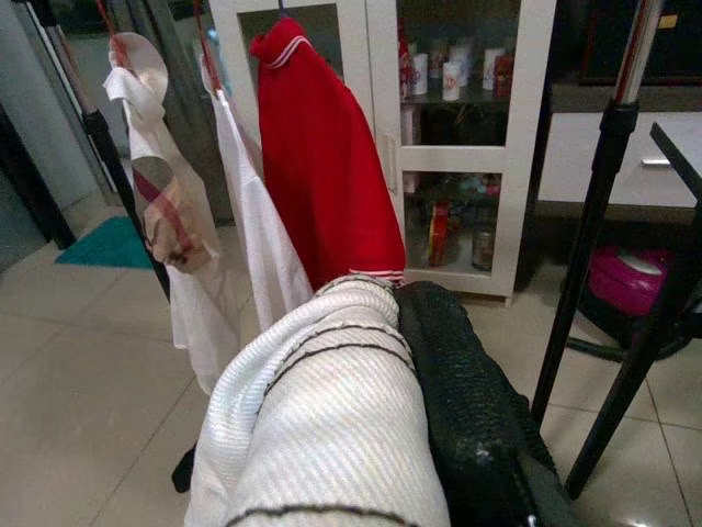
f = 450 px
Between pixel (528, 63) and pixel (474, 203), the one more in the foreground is pixel (528, 63).
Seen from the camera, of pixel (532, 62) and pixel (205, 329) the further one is pixel (532, 62).
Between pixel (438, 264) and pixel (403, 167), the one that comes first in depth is pixel (403, 167).
